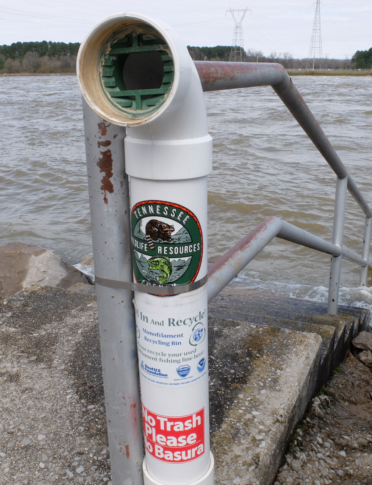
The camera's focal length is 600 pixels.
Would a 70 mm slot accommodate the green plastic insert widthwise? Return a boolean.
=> false
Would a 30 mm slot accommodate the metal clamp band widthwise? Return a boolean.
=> true
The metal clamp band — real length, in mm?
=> The physical length of the metal clamp band comes to roughly 184 mm.
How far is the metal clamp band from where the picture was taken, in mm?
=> The estimated depth of the metal clamp band from the camera is 1015 mm.
